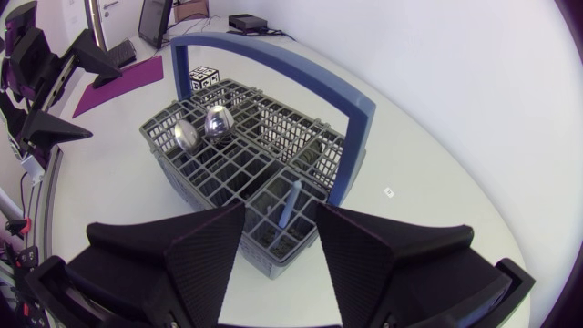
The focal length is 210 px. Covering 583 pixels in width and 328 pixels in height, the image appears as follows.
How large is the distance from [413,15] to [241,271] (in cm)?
63.7

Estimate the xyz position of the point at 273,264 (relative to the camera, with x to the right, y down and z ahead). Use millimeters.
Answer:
(-6, 75, 126)

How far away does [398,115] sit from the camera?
478 mm

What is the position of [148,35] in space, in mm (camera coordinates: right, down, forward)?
(-655, -579, 730)

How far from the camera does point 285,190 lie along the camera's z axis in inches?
6.77

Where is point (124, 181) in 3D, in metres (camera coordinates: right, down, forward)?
(-0.274, 0.049, 0.279)

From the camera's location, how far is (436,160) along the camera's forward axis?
0.378 metres

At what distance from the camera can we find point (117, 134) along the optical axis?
35.1cm

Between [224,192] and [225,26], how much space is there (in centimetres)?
106.8

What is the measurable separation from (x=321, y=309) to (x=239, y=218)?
183mm

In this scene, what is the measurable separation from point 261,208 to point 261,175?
3.1cm

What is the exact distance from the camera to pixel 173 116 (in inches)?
8.52

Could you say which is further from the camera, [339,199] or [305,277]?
[305,277]

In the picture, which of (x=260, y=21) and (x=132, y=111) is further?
(x=260, y=21)

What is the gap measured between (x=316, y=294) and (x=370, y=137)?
0.319 m

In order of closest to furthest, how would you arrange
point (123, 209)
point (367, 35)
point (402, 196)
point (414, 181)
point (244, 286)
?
1. point (244, 286)
2. point (123, 209)
3. point (402, 196)
4. point (414, 181)
5. point (367, 35)

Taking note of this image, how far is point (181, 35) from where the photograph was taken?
0.163 m

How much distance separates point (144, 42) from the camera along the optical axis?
31.54 inches

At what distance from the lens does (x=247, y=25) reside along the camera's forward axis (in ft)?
2.621

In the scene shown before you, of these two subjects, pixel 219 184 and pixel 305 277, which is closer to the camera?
pixel 219 184

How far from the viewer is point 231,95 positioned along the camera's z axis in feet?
0.843

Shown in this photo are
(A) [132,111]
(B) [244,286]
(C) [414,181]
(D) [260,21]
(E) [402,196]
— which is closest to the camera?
(B) [244,286]

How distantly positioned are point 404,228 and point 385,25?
59.4cm
